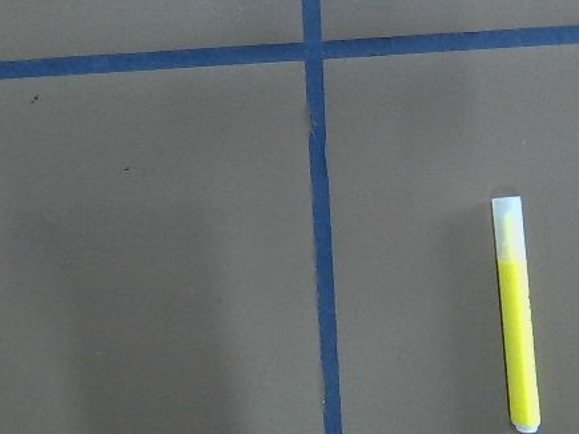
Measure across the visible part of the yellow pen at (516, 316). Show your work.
Real size ≈ 13.4 cm
Opposite edges: (506, 197), (526, 433)
Size in the image = √((526 − 506)² + (433 − 197)²) = 237 px
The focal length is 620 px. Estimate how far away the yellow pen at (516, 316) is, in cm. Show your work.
Depth = focal length × real size / size in the image = 620 × 13.4 / 237 = 35.1 cm
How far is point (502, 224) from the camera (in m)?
0.345
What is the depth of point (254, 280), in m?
0.353
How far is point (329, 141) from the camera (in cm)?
34.8
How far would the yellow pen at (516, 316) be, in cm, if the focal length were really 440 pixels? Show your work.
Depth = focal length × real size / size in the image = 440 × 13.4 / 237 = 24.9 cm
